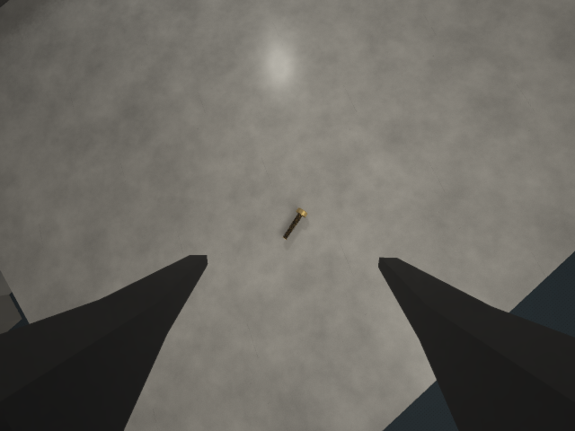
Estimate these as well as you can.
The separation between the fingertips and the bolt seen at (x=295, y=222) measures 19.7 centimetres.
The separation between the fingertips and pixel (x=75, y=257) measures 39.6 centimetres.
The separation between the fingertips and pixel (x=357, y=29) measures 40.5 centimetres.
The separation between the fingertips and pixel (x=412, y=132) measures 30.3 centimetres.
